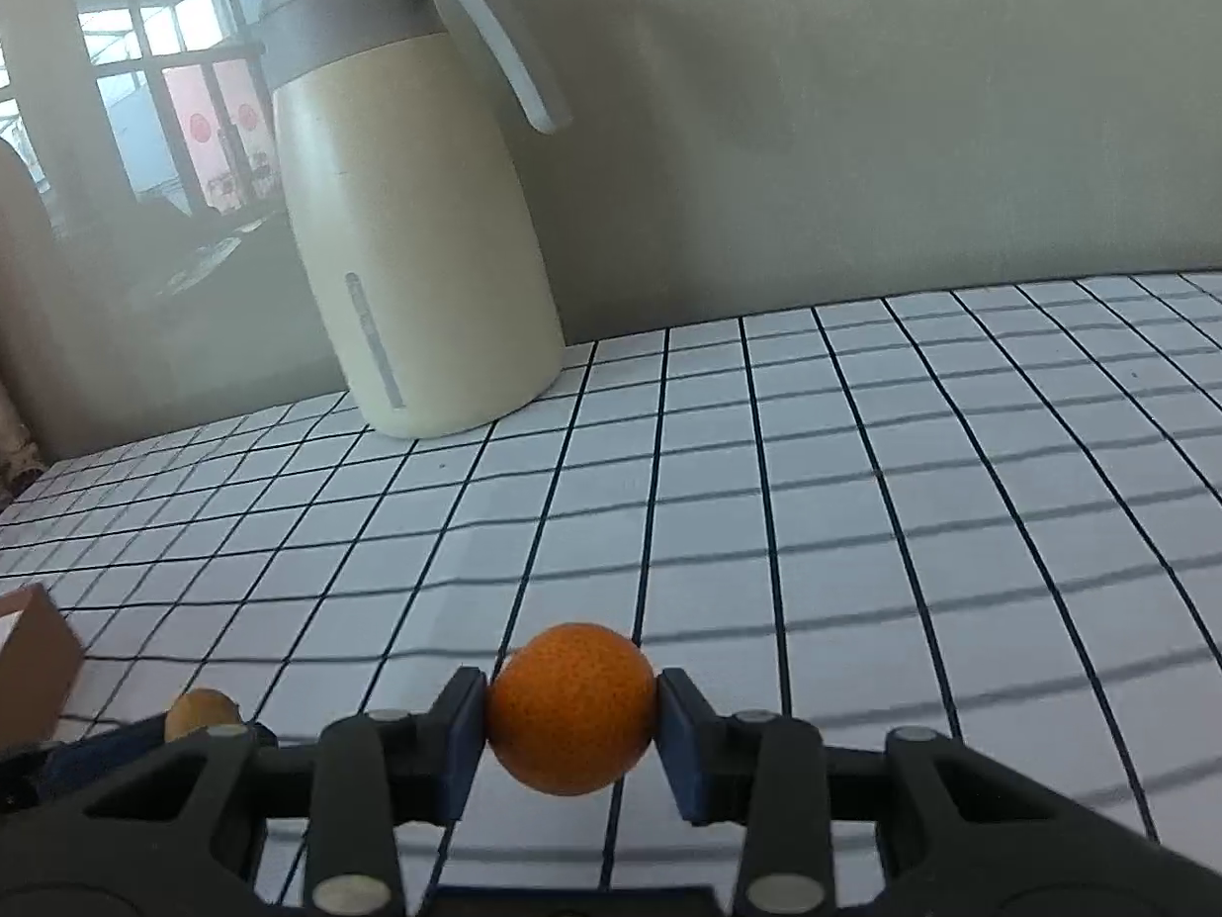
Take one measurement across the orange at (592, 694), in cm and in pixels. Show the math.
Real span ≈ 3.2 cm
Endpoints: (504, 765), (642, 655)
Span in pixels = √((642 - 504)² + (765 - 655)²) = 176 px
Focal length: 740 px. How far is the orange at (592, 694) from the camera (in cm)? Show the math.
Distance = focal length · real span / span in pixels = 740 · 3.2 / 176 = 13.5 cm
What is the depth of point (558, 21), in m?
0.394
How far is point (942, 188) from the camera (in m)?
0.409
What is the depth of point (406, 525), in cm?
34.1
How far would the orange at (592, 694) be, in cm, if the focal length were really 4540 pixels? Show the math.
Distance = focal length · real span / span in pixels = 4540 · 3.2 / 176 = 82.5 cm
